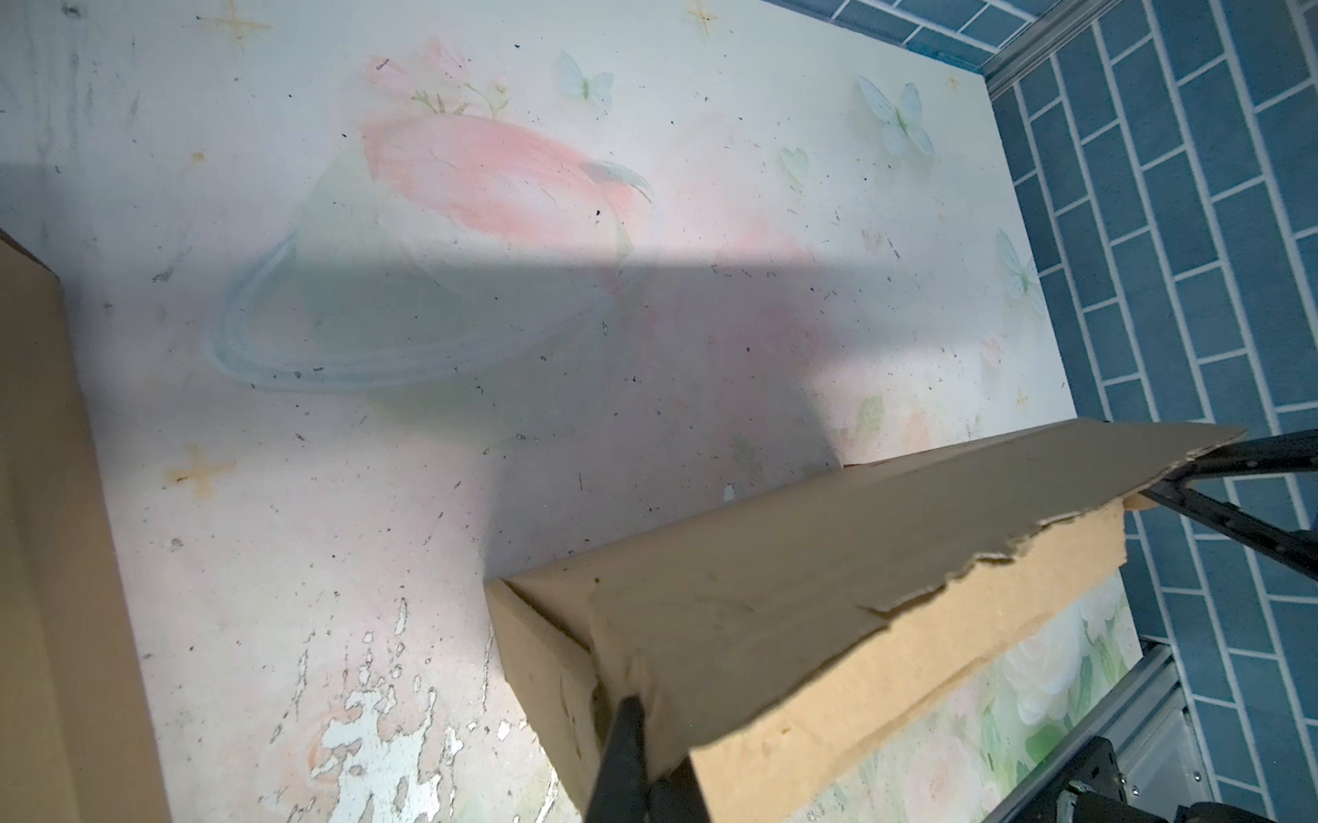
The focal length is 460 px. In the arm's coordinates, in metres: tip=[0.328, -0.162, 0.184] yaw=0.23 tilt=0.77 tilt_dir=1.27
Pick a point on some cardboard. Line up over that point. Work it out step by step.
Cardboard: pixel (107, 738)
Going straight down, the gripper lands at: (610, 697)
Error right in the image ≈ -0.137 m
Error up in the image ≈ -0.033 m
Image right, in the arm's axes = (cos(yaw), sin(yaw)) = (cos(0.23), sin(0.23)) = (0.974, 0.228)
Image up, in the arm's axes = (-sin(yaw), cos(yaw)) = (-0.228, 0.974)
Move = error right × image right + error up × image up = -0.137 × (0.974, 0.228) + (-0.033) × (-0.228, 0.974) = (-0.126, -0.063) m
Goal = tip + move = (0.328, -0.162) + (-0.126, -0.063) = (0.202, -0.225) m
Length of the move = √((-0.126)² + (-0.063)²) = 0.141 m
Lined up before the move (within 0.02 m)? 0.141 ≥ 0.02, so no
